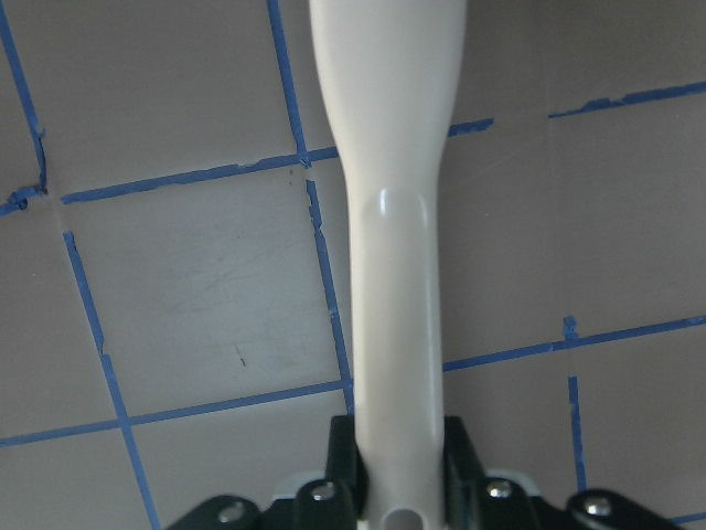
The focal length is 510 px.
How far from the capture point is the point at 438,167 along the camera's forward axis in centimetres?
13.1

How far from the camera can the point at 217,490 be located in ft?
1.859

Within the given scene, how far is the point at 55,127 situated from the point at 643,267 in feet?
1.933

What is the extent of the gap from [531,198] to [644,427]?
29.4 cm

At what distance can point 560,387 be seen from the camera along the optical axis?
1.810 ft

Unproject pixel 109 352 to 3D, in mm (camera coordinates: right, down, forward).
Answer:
(-252, 88, 524)

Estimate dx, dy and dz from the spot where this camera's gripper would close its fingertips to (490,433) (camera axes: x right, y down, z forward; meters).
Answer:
(0.135, 0.125, 0.401)

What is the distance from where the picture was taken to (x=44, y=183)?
483 mm

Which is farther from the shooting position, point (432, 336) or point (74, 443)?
point (74, 443)

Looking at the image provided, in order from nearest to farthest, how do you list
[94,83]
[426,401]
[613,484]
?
[426,401], [94,83], [613,484]

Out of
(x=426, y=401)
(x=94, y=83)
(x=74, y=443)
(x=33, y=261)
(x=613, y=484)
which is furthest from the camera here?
(x=613, y=484)

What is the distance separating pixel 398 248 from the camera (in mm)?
126

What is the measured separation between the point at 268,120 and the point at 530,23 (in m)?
0.256

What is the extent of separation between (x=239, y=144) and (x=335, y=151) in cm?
9.1

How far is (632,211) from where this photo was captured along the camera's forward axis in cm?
51.0

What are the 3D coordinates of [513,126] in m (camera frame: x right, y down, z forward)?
(0.150, -0.134, 0.487)

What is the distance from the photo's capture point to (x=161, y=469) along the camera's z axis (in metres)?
0.558

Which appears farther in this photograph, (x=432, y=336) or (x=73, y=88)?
(x=73, y=88)

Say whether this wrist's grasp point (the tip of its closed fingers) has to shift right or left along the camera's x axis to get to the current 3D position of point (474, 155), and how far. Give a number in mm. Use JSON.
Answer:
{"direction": "right", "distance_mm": 102}

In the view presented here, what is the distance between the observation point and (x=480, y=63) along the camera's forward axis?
1.553 ft

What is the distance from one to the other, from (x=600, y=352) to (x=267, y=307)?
0.355m

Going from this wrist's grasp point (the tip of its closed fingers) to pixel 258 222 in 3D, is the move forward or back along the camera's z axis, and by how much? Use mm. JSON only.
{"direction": "forward", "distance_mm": 340}

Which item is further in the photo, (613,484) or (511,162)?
(613,484)

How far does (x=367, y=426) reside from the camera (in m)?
0.130

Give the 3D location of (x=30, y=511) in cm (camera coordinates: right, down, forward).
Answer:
(-36.1, 27.1, 56.3)

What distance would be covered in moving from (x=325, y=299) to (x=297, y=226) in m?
0.080

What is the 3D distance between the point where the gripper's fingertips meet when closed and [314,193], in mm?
363
